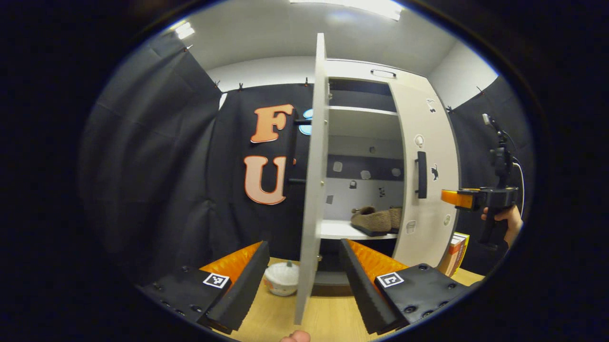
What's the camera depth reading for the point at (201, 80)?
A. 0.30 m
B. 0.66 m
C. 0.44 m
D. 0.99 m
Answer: B
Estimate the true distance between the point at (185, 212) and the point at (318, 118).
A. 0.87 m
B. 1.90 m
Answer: A
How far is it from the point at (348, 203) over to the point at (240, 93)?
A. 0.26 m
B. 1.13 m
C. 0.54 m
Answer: B
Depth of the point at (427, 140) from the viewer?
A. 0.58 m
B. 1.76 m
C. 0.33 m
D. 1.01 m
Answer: C
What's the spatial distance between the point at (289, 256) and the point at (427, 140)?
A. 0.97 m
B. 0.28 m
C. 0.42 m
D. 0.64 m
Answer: A
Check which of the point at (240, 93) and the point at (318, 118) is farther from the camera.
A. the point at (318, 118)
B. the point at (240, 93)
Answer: B
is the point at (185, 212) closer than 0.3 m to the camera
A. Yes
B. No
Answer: B
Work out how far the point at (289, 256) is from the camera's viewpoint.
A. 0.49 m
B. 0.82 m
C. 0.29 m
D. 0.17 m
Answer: B
